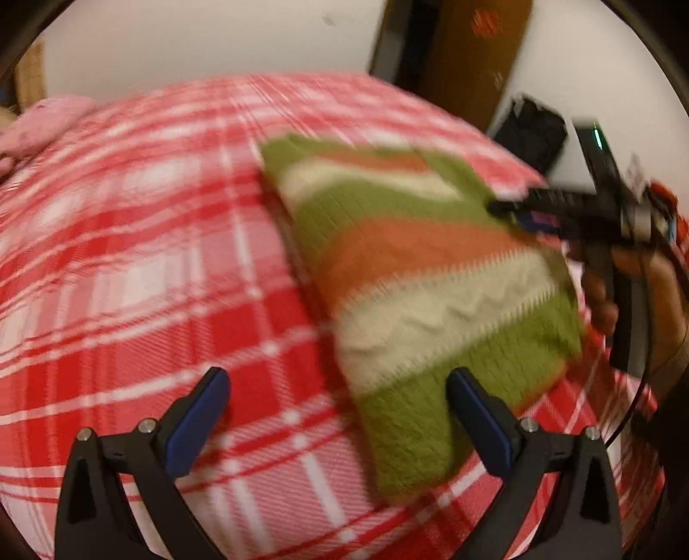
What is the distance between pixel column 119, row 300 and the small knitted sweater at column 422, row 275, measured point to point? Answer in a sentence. distance from pixel column 119, row 300 to the small knitted sweater at column 422, row 275 is roughly 19.7 cm
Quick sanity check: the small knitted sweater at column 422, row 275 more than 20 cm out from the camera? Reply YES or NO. NO
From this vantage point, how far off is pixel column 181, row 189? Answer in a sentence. The z-distance from the camera to pixel column 181, row 189 is 22.2 cm.
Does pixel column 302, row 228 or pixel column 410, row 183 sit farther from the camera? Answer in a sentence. Of pixel column 302, row 228 and pixel column 410, row 183, the one sitting further away is pixel column 410, row 183.
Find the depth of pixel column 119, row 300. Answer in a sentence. The camera sees pixel column 119, row 300 at a depth of 14.1 cm.
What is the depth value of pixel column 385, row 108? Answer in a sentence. The z-distance from the camera to pixel column 385, row 108 is 53.1 cm.
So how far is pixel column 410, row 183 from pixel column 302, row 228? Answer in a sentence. Pixel column 302, row 228 lies at a distance from pixel column 410, row 183 of about 10.2 cm.
